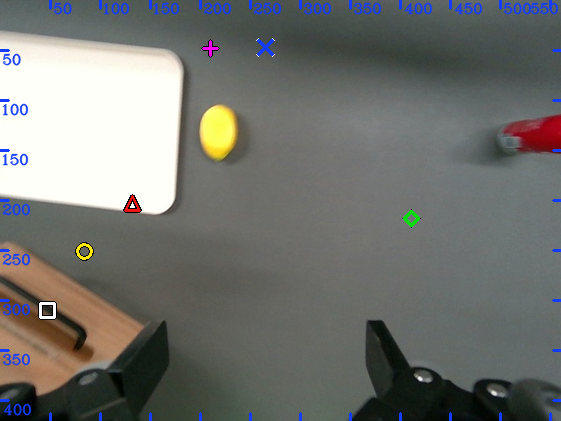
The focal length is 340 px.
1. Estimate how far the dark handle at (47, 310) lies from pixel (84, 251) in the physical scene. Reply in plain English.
Close to 13.9cm.
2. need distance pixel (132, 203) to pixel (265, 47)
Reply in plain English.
Straight line: 34.6cm.
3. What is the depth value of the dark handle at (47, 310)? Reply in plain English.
Approximately 49.1cm.
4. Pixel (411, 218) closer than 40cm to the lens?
No
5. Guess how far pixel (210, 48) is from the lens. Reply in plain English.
The depth is 54.6cm.
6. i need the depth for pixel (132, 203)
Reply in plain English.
Roughly 58.8cm.
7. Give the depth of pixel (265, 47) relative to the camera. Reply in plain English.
About 54.3cm.
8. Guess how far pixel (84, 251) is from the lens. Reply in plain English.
About 60.9cm.
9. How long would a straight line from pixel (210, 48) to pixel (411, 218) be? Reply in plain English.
Just about 43.9cm.
